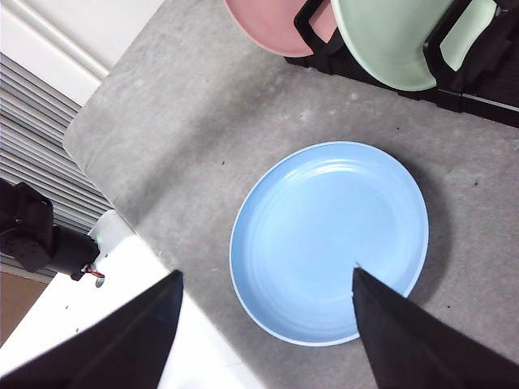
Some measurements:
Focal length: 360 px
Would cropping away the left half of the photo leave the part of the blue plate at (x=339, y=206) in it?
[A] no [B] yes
B
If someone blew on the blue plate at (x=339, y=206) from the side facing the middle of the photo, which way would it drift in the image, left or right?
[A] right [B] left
A
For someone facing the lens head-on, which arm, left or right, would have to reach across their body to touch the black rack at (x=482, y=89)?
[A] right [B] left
A
